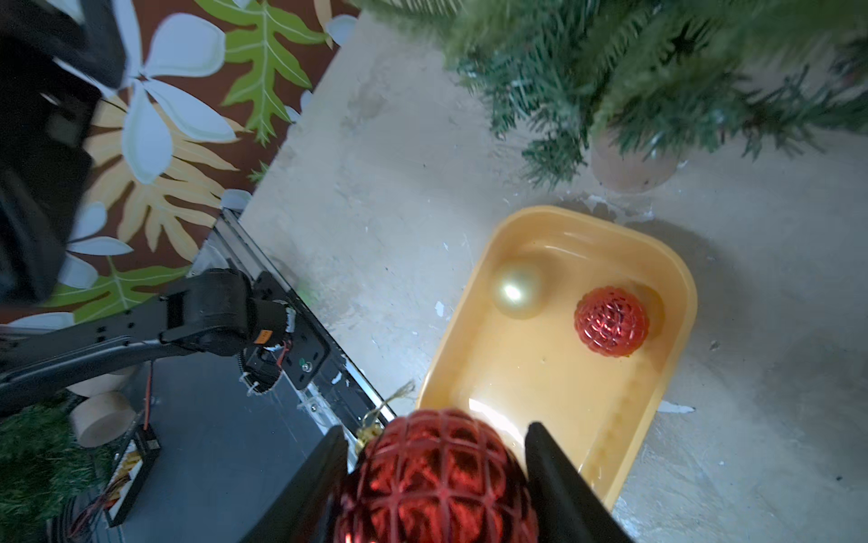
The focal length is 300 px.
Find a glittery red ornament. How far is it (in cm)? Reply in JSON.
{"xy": [610, 319], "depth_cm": 24.4}
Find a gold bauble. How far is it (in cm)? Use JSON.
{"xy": [516, 279], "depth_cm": 28.4}
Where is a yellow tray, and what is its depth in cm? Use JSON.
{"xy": [516, 372], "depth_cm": 31.3}
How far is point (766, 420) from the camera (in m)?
0.232
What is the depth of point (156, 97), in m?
0.463
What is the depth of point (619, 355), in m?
0.251
